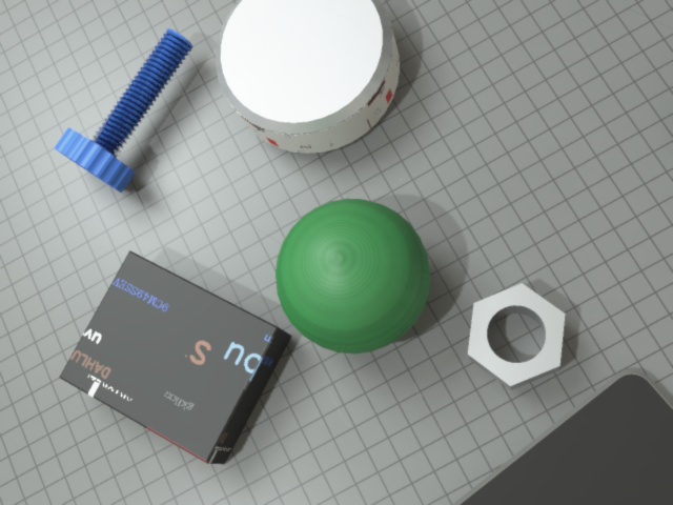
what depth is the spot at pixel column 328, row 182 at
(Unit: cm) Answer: ~44.1 cm
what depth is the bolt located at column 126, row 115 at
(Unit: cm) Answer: ~44.5 cm
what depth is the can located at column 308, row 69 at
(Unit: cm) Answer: ~41.8 cm
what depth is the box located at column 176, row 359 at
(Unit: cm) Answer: ~40.7 cm
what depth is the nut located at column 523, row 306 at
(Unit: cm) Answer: ~39.0 cm
